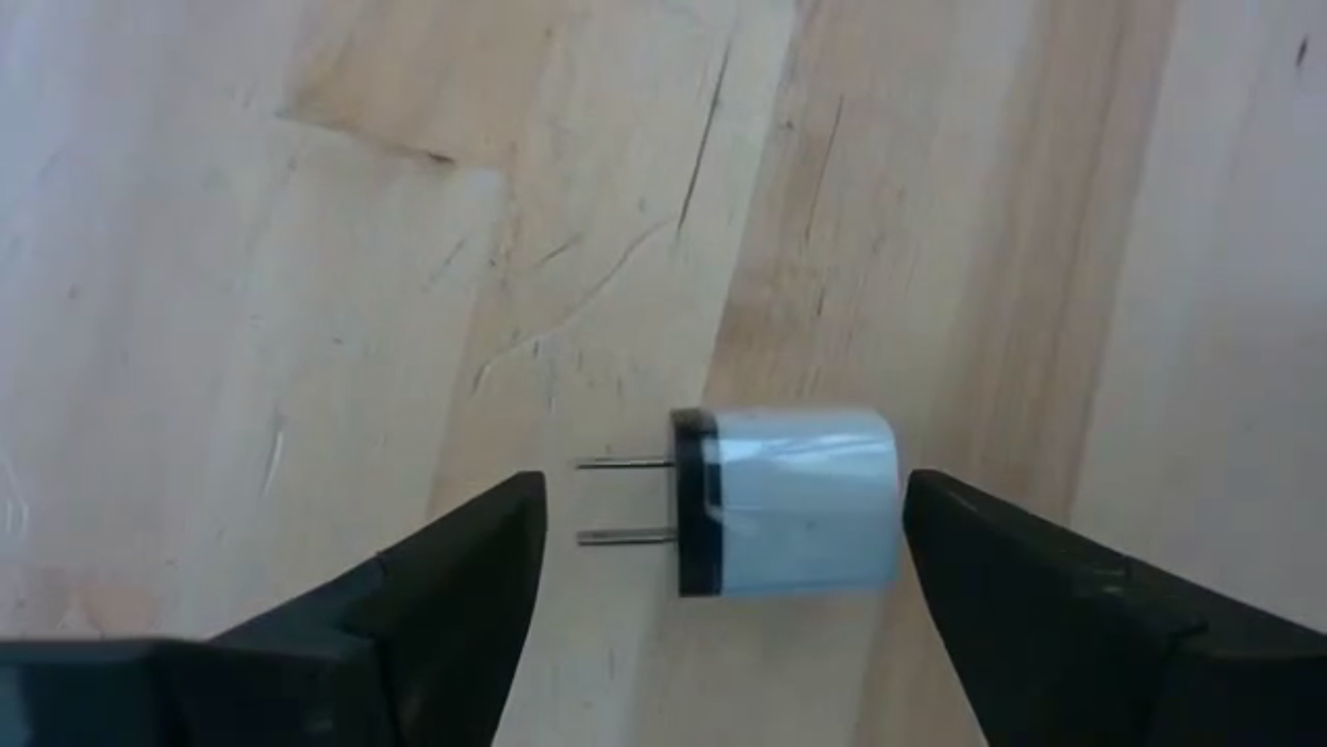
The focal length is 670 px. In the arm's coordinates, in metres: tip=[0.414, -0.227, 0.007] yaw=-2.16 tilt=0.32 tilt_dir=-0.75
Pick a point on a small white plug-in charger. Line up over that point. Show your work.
Small white plug-in charger: pixel (784, 505)
Spot straight below the gripper: (731, 496)
Gap right in the image ≈ 0.007 m
Gap up in the image ≈ 0.001 m
Image right, in the arm's axes = (cos(yaw), sin(yaw)) = (cos(-2.16), sin(-2.16)) = (-0.556, -0.831)
Image up, in the arm's axes = (-sin(yaw), cos(yaw)) = (0.831, -0.556)
Move = gap right × image right + gap up × image up = 0.007 × (-0.556, -0.831) + 0.001 × (0.831, -0.556) = (-0.003, -0.006) m
Goal = tip + move = (0.414, -0.227) + (-0.003, -0.006) = (0.411, -0.233) m
Length of the move = √((-0.003)² + (-0.006)²) = 0.007 m
Lined up already (within 0.02 m)? 0.007 < 0.02, so yes
